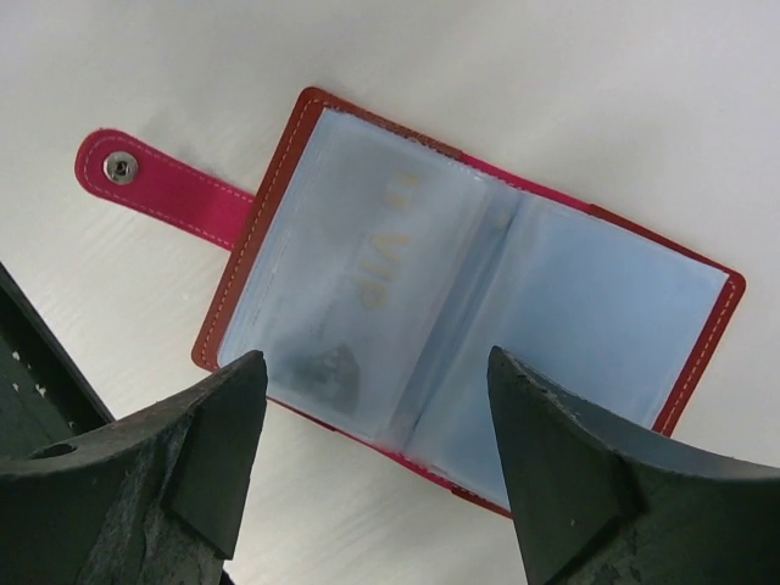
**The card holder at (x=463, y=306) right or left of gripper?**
right

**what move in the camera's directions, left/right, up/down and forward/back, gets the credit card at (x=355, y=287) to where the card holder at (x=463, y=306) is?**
1.4 inches to the right, 0.2 inches down, 0.1 inches back

